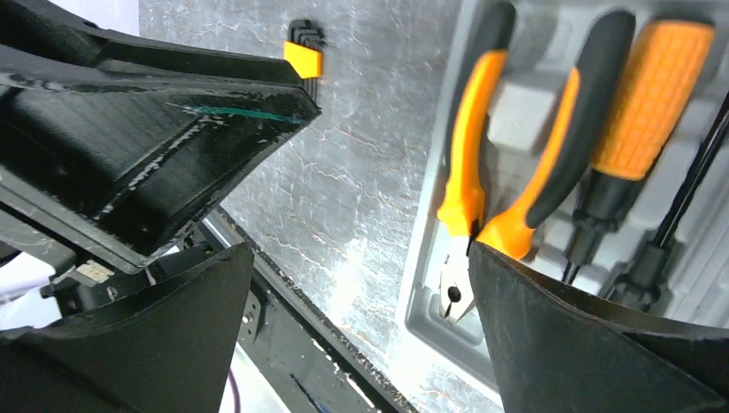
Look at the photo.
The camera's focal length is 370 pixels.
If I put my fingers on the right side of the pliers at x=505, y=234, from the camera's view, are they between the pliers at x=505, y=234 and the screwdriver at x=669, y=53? yes
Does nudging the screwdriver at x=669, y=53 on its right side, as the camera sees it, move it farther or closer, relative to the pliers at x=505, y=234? closer
